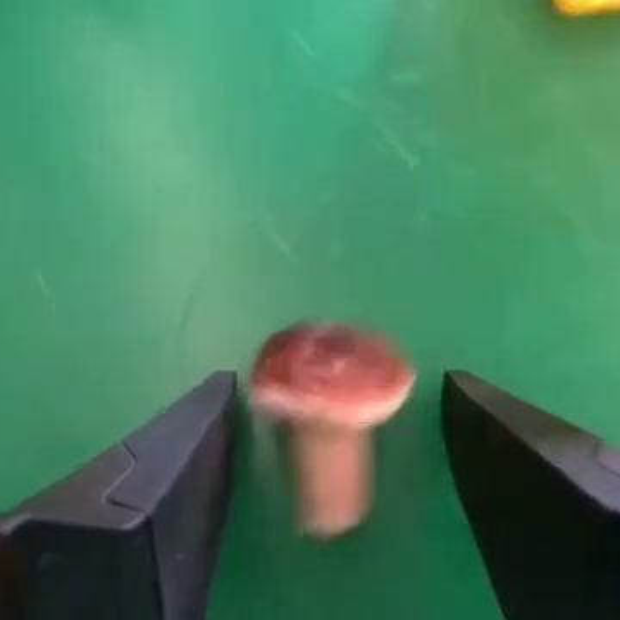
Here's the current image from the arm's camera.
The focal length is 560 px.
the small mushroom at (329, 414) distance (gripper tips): 0.01 metres
